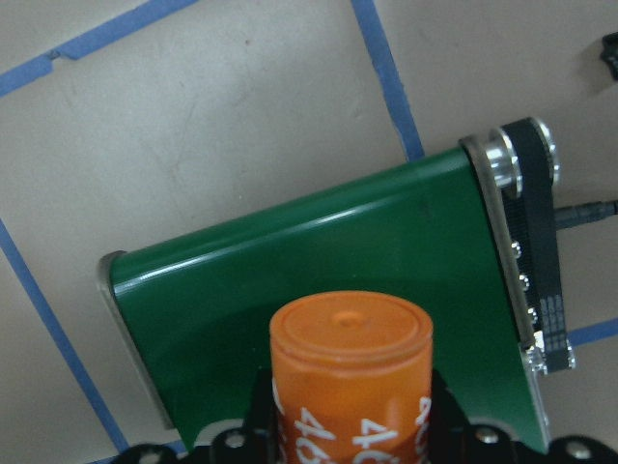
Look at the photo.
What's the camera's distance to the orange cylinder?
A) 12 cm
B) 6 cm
A

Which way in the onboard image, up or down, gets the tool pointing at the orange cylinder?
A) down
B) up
B

